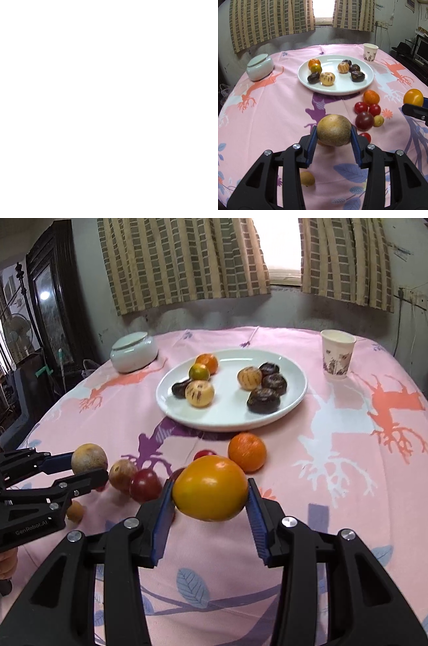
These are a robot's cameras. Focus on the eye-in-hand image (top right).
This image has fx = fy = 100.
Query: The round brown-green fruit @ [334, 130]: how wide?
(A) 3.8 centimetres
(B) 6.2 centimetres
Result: A
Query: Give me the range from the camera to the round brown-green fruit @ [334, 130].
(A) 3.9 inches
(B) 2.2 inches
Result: A
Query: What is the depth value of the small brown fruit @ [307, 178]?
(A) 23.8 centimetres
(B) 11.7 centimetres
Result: B
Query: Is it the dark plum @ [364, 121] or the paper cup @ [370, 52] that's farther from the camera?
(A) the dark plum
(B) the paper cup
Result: B
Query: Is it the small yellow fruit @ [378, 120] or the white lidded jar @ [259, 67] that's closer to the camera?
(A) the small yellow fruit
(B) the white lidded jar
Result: A
